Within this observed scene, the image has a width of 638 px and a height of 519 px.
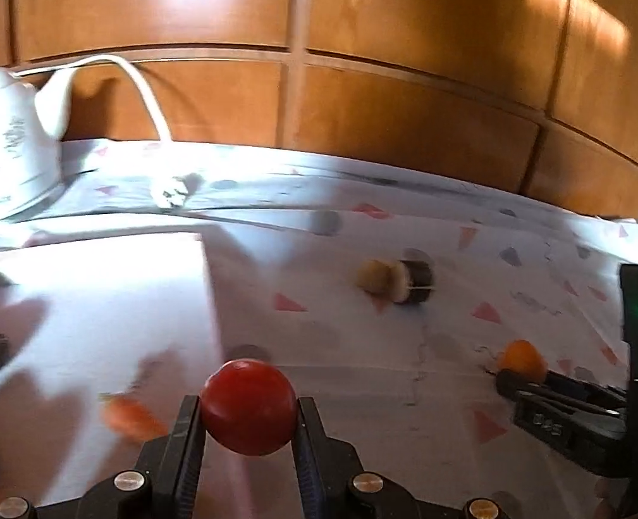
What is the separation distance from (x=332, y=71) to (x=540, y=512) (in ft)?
1.611

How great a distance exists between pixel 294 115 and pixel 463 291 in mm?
300

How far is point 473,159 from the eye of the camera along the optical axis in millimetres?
537

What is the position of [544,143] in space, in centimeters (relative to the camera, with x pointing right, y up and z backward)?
(36.7, 19.0, -52.9)

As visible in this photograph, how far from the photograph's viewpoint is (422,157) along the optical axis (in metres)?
0.530

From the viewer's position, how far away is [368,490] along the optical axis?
7.4cm

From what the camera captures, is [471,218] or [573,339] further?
[471,218]

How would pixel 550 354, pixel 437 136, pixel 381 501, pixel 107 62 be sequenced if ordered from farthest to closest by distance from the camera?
1. pixel 437 136
2. pixel 107 62
3. pixel 550 354
4. pixel 381 501

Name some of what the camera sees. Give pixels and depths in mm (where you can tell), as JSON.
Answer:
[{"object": "small orange carrot", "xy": [133, 414], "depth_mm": 158}, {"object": "white cable", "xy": [148, 97]}, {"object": "curved spout", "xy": [54, 105], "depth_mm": 321}]

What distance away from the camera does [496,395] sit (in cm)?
25.0

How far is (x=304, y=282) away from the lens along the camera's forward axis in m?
0.312

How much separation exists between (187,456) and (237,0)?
1.559 ft

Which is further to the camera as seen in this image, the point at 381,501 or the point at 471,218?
the point at 471,218

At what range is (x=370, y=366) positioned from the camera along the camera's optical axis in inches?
9.82

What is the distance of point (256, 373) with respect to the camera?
0.108 m

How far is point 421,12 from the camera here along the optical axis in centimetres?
41.4

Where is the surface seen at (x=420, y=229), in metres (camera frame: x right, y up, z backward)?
(0.107, 0.032, -0.396)

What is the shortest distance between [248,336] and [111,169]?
32.4 cm
